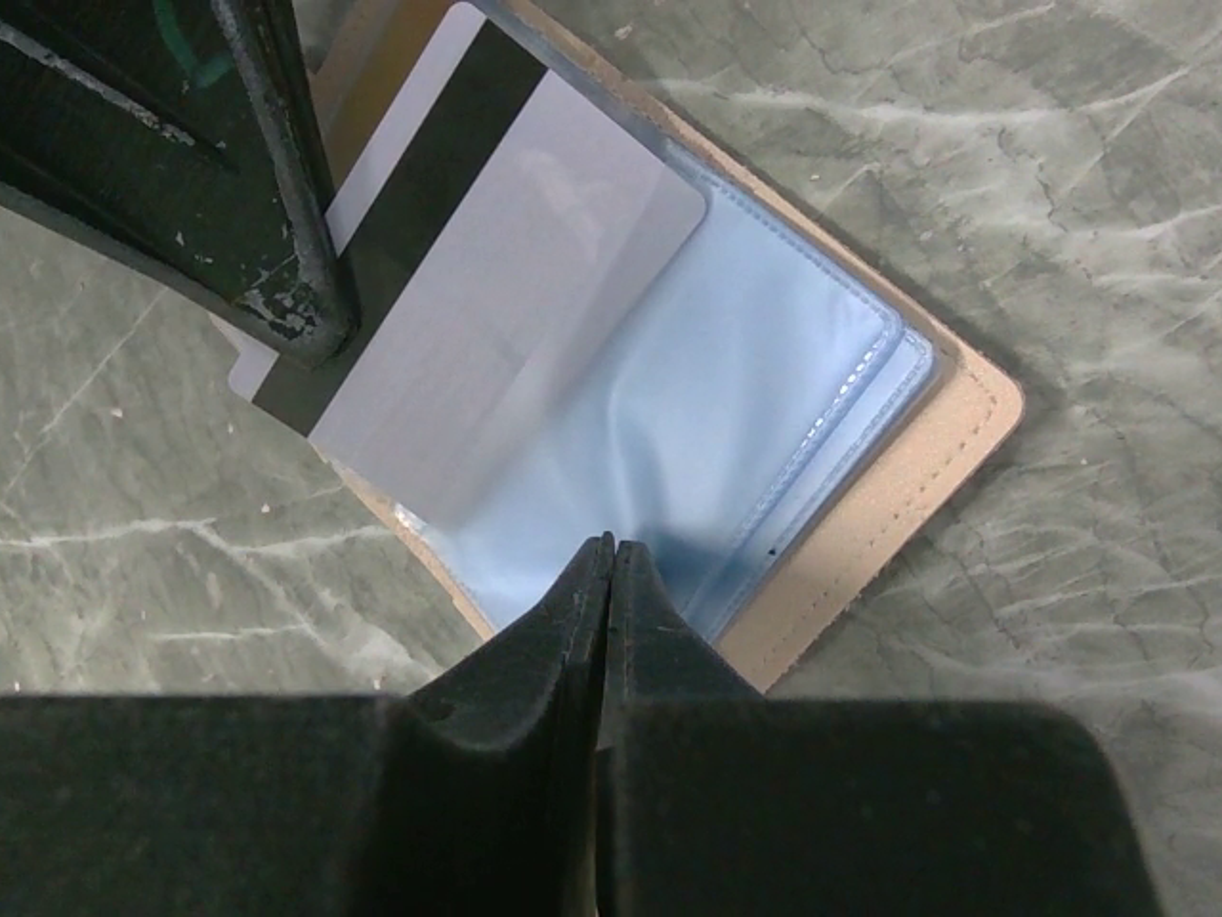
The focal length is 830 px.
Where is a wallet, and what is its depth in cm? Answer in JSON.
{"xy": [646, 371], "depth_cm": 14.9}
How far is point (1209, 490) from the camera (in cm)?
12.0
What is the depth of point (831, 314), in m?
0.14
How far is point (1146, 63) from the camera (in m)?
0.12
